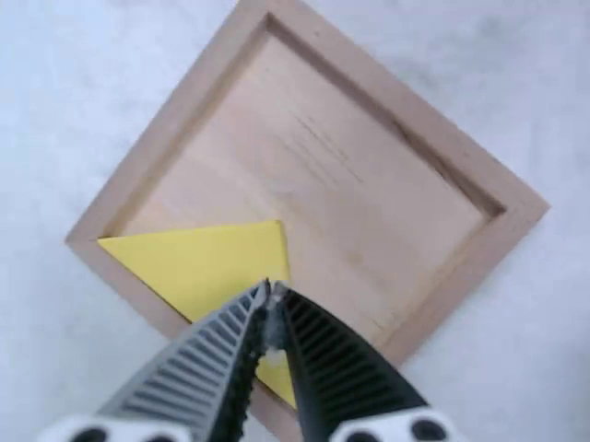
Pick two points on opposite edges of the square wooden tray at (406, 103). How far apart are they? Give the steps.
Real size ≈ 11.7 cm
Edges: (162, 109), (433, 331)
Size in the image = √((433 - 162)² + (331 - 109)²) = 350 px
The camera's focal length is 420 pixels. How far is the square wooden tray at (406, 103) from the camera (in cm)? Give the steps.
Depth = focal length · real size / size in the image = 420 · 11.7 / 350 = 14.0 cm
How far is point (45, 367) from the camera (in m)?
0.163
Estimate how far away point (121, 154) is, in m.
0.149
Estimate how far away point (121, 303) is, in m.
0.155
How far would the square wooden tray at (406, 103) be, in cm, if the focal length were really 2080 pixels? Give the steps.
Depth = focal length · real size / size in the image = 2080 · 11.7 / 350 = 69.5 cm
